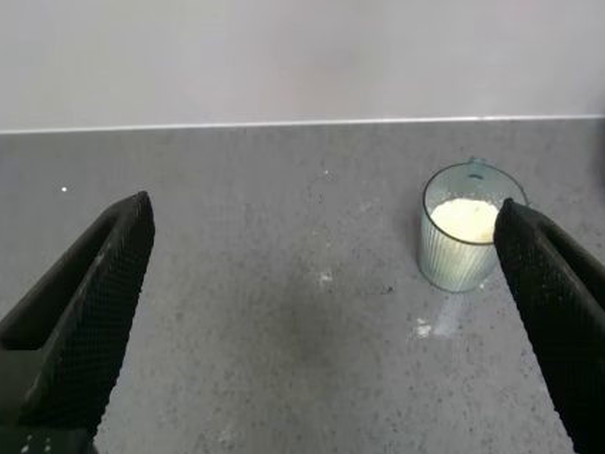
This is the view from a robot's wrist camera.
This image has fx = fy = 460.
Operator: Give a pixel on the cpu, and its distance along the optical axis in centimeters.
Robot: not in view
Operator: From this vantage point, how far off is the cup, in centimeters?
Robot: around 38.8 centimeters
